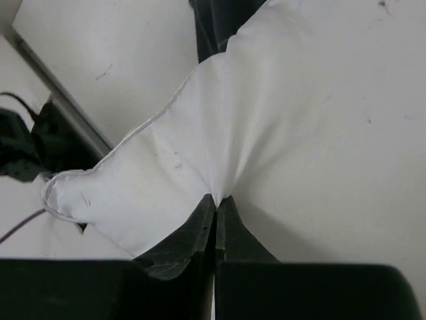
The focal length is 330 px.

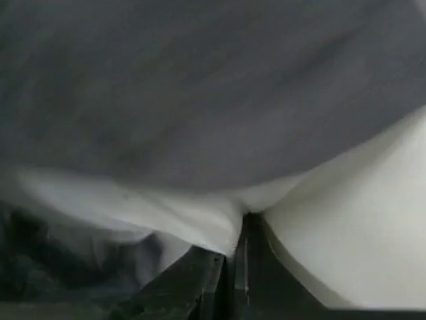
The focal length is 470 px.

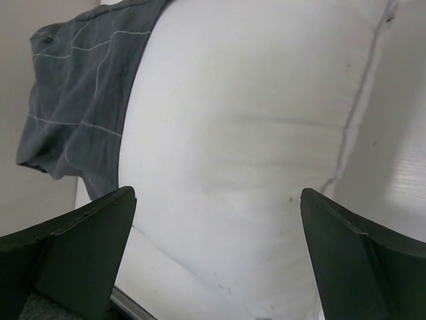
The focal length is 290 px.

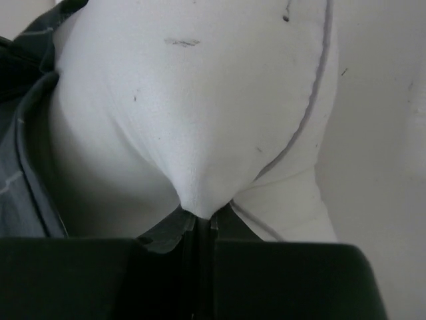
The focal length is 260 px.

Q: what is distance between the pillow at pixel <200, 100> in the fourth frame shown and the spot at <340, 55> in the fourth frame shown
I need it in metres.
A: 0.15 m or so.
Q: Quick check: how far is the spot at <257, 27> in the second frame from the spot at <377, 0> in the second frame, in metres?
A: About 0.05 m apart.
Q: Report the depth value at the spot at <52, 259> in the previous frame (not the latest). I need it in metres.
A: 0.08 m.
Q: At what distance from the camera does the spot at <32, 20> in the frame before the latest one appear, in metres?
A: 0.71 m.
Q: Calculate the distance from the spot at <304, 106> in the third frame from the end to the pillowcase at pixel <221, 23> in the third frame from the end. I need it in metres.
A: Looks like 0.06 m.
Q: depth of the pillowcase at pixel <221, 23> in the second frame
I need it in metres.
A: Roughly 0.22 m.
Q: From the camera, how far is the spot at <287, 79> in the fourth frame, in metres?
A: That's 0.13 m.
